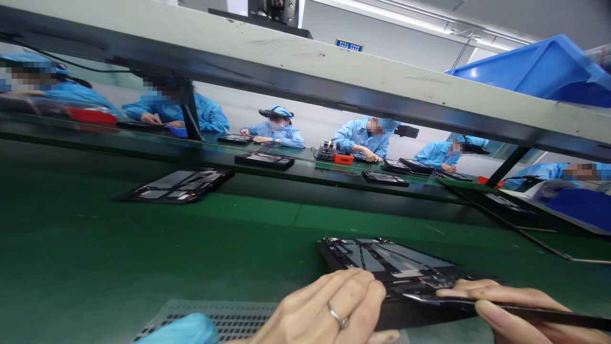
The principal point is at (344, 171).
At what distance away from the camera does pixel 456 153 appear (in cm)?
158.2

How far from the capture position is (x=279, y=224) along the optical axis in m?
0.38

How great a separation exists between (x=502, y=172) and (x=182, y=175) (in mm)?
1840

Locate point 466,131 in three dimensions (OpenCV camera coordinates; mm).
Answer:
(705, -306, 877)

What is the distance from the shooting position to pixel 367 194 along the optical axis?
1.27 m

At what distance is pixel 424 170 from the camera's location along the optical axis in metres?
1.16

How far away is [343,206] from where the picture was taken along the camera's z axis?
1.26 meters

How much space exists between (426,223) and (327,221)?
34.9 centimetres

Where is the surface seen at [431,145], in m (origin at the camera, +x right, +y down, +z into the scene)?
(0.824, -0.341, 1.452)

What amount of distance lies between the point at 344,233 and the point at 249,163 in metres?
0.62

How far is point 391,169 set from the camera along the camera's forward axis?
103.6 centimetres

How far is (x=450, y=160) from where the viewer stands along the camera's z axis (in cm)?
157.8

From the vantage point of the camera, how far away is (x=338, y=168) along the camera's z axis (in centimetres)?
103.8

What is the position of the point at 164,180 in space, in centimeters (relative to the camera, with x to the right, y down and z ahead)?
(-55.1, 3.6, 45.9)

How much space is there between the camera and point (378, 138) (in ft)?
4.72
